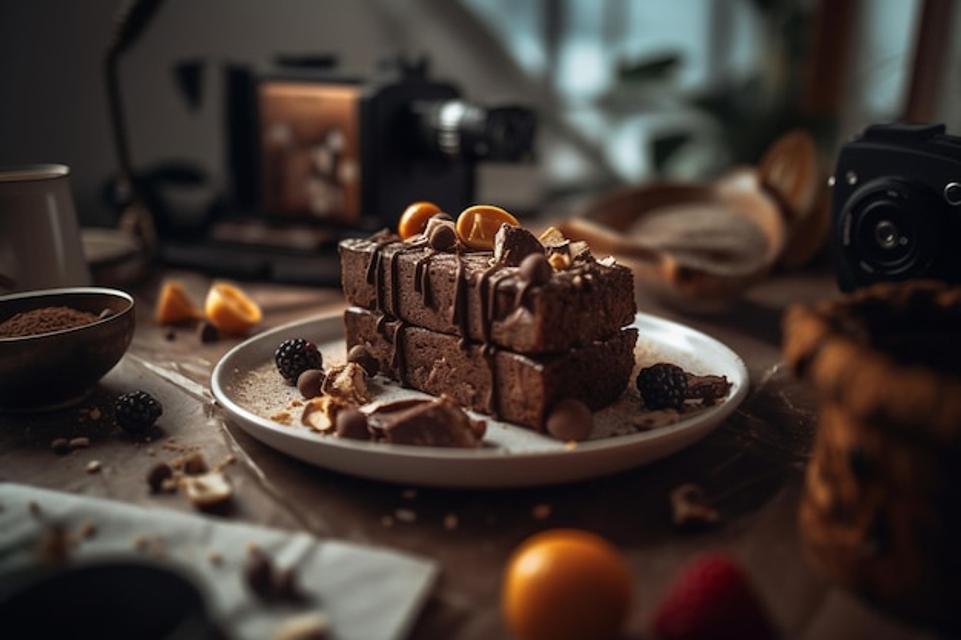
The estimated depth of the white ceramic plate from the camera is 58.1 cm.
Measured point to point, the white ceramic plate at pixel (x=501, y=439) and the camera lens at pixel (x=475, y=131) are 29.6 cm apart.
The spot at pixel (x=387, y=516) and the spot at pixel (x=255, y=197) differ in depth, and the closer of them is the spot at pixel (x=387, y=516).
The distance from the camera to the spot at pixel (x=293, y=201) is 89.5 cm.
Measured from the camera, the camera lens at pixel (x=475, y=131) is 82.4 cm away.
